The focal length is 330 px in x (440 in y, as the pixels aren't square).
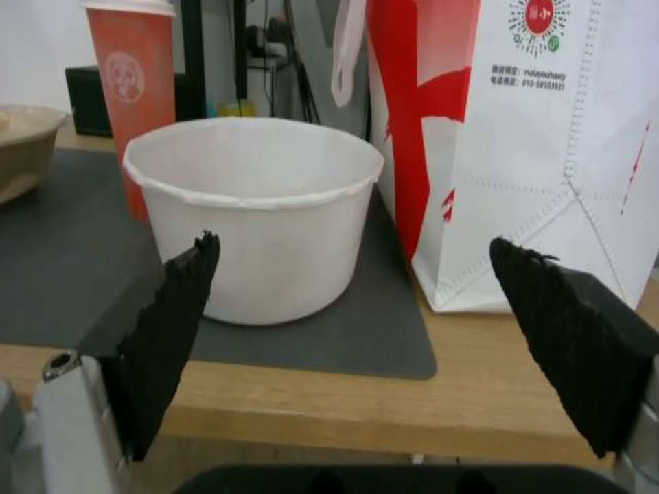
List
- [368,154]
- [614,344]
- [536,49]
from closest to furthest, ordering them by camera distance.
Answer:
1. [614,344]
2. [536,49]
3. [368,154]

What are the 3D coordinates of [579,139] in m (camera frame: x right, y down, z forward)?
(0.194, -0.062, 0.259)

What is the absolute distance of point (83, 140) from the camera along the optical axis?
624 mm

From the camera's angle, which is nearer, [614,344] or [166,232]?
[614,344]

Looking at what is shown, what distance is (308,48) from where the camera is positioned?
2485 millimetres

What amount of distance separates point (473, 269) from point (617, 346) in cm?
23.0

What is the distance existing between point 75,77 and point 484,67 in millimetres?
705

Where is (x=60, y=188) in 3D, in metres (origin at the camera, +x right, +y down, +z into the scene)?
(-0.357, -0.057, 0.437)

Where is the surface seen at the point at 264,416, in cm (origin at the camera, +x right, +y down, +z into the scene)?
(-4.2, 8.2, 21.4)

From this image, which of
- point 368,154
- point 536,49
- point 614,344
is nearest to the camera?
point 614,344

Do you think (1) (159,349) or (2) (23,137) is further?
(2) (23,137)

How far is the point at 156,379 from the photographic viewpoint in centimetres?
9.4

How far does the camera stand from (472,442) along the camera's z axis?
0.741ft

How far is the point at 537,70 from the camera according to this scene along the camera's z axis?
0.801ft

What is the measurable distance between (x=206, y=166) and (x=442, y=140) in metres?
0.256

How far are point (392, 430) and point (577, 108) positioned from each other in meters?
0.227

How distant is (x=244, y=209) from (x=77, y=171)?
1.354 ft

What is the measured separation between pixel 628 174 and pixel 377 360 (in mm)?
232

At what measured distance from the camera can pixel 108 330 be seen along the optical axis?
0.085 meters

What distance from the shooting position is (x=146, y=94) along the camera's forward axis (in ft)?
1.169

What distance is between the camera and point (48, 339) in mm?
261

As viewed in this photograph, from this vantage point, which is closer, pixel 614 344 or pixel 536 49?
pixel 614 344

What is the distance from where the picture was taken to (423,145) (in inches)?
11.75
